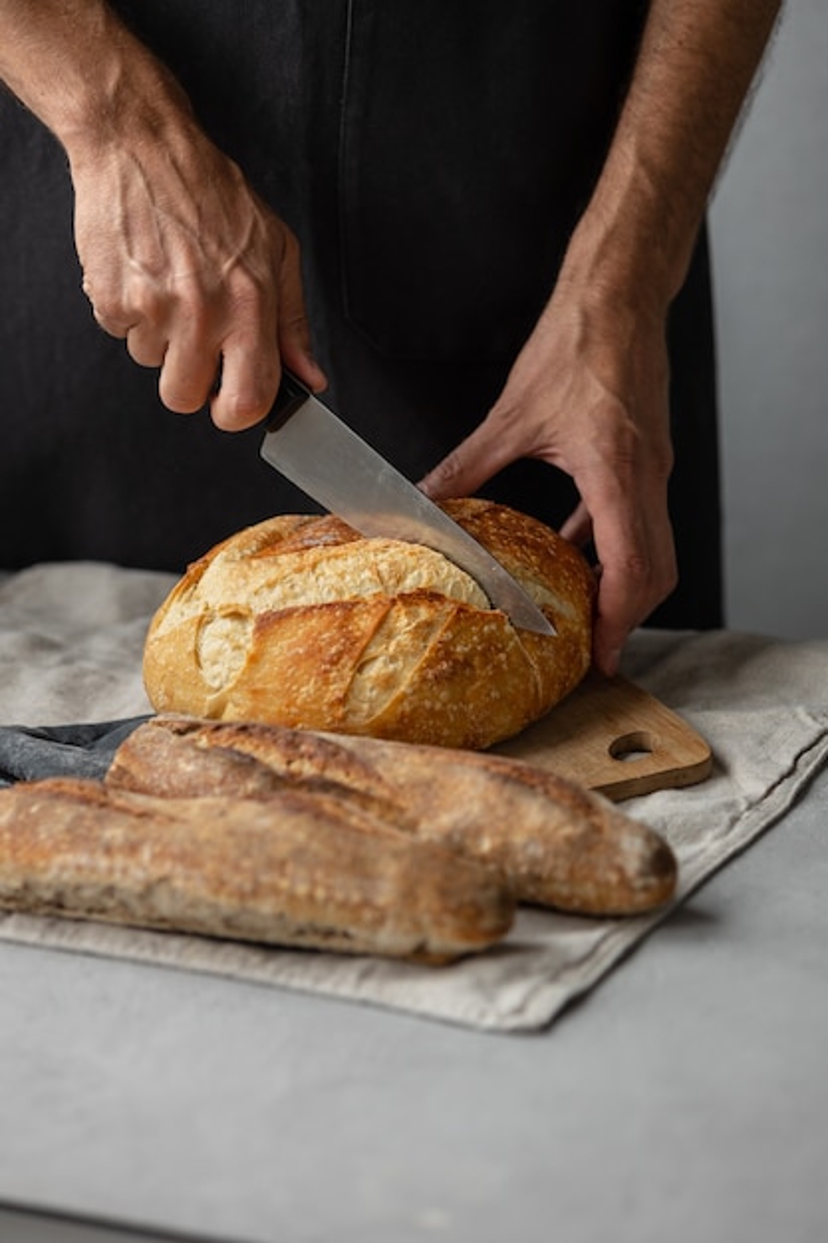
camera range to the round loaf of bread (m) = 1.38
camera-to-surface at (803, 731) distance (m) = 1.44
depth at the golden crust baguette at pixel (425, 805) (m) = 1.23
